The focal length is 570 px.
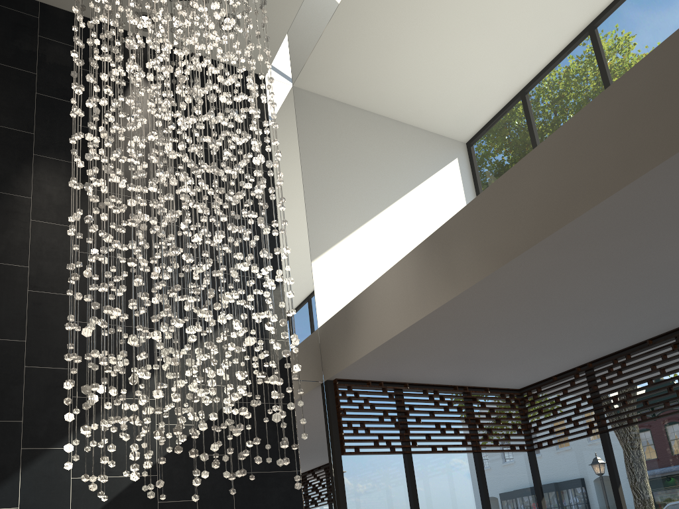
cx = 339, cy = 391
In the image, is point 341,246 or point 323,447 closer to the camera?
point 323,447

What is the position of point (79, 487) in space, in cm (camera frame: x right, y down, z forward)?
(-171, 63, 377)

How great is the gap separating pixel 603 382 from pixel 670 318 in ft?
3.09

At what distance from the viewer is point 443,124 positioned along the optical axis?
655cm

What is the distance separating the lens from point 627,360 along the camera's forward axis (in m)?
4.91

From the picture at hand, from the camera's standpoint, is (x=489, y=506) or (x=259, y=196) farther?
(x=489, y=506)

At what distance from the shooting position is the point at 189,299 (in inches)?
106

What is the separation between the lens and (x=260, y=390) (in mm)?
4625

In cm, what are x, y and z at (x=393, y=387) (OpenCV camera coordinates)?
(49, -4, 515)

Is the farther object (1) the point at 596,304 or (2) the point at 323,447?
(2) the point at 323,447

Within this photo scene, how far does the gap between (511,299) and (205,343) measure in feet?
6.39

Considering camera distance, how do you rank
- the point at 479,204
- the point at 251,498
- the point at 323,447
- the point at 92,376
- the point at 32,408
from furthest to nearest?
the point at 323,447, the point at 251,498, the point at 92,376, the point at 32,408, the point at 479,204

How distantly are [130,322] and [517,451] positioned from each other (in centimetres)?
381

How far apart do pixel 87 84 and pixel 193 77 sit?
97 cm

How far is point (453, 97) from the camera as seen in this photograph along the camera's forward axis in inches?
243

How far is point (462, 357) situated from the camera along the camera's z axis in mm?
4693

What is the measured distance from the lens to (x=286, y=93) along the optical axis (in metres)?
5.70

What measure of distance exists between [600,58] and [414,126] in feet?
6.50

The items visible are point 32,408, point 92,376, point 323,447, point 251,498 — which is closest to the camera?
point 32,408

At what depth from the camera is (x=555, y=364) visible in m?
5.19

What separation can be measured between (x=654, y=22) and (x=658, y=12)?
7 centimetres

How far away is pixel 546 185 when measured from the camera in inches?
115

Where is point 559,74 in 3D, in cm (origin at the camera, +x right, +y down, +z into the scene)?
(222, -319, 575)
